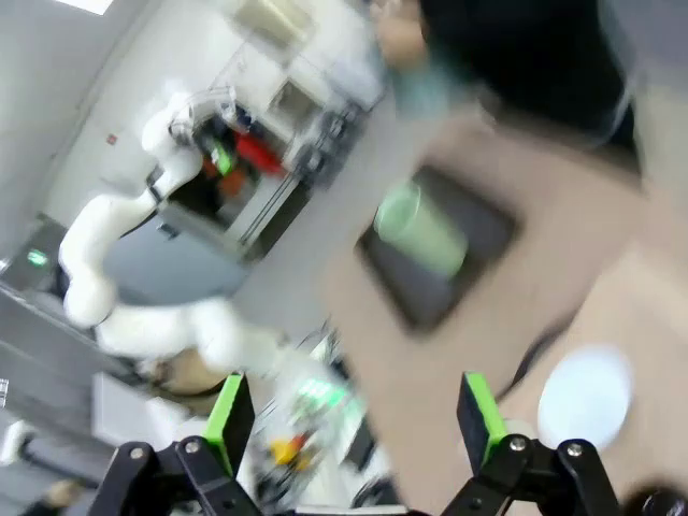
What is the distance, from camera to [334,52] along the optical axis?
383.5cm

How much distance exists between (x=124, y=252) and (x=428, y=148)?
3729 mm

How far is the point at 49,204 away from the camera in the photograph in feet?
12.529

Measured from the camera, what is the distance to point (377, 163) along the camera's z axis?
10.336ft

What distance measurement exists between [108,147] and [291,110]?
7.197ft

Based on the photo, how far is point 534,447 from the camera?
0.092m

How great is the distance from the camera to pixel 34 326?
9.177ft

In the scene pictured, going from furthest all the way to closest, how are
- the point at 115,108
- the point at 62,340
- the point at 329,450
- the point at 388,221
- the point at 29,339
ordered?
the point at 115,108 → the point at 62,340 → the point at 29,339 → the point at 329,450 → the point at 388,221

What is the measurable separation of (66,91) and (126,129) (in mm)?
1138

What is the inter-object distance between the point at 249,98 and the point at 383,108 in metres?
1.453

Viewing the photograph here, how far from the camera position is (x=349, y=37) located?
378.7 cm

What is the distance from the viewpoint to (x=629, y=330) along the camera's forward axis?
39.3 centimetres

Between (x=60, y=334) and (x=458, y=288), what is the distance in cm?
377.5

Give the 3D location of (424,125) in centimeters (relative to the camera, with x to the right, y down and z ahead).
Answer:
(58.1, -111.6, 287.4)

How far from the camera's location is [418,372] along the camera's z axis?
0.651 meters

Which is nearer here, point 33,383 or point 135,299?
point 33,383

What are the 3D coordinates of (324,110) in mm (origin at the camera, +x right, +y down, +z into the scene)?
(-279, -1728, 4029)

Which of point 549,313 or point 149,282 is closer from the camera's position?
point 549,313

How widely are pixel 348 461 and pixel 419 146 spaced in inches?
95.12

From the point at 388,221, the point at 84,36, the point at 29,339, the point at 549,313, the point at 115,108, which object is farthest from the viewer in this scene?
the point at 115,108

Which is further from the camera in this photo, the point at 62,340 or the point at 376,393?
the point at 62,340

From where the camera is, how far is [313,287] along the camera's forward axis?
2959 mm

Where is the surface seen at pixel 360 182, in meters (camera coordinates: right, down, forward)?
(0.093, -0.724, 3.231)
